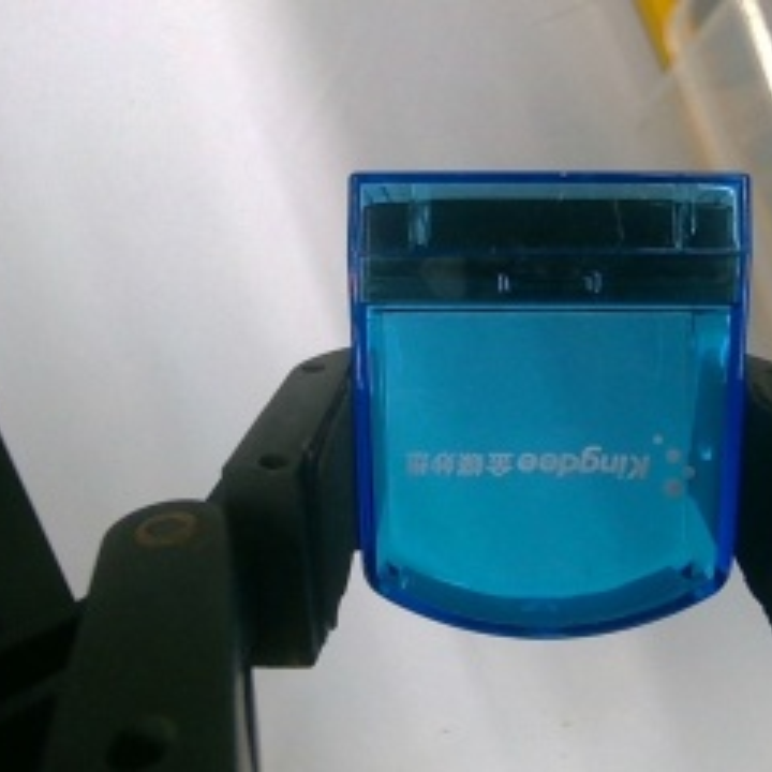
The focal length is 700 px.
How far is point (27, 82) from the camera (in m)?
0.285
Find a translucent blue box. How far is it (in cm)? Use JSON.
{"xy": [551, 284], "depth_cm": 8.5}
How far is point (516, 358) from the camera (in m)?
0.086
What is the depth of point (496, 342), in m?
0.086
